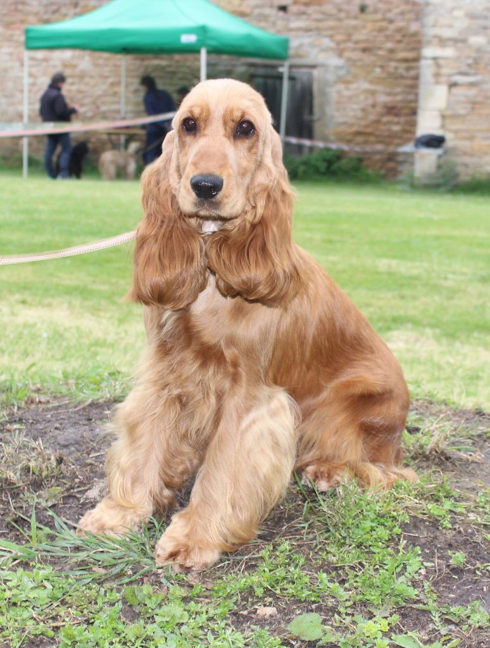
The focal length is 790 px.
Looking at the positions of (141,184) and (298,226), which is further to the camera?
(298,226)

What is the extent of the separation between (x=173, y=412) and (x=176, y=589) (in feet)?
2.37

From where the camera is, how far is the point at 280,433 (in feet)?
10.4

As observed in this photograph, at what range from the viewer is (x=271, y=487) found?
10.5 ft

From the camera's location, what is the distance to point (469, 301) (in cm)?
802

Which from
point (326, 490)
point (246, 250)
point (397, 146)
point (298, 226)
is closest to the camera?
point (246, 250)

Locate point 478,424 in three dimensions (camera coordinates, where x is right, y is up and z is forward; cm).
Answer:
(133, -58, 448)

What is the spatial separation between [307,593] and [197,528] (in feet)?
1.69

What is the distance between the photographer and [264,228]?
296 cm

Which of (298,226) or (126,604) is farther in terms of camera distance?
(298,226)

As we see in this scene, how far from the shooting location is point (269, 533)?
331cm

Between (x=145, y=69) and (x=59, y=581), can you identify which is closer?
(x=59, y=581)

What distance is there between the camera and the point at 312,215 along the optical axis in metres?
13.1

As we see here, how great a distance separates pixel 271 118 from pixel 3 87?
2153 cm

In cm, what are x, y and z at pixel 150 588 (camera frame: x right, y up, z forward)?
(-34, -95, 281)

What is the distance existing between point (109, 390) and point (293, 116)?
18.6 meters

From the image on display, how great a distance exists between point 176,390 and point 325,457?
0.85 metres

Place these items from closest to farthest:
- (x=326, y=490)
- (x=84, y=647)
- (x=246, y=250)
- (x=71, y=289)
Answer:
1. (x=84, y=647)
2. (x=246, y=250)
3. (x=326, y=490)
4. (x=71, y=289)

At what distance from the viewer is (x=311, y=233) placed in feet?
37.2

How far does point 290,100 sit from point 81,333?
17.1 metres

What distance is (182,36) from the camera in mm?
16469

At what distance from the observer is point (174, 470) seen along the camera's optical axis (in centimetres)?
339

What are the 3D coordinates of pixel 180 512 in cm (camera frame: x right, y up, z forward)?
(-26, -76, 318)
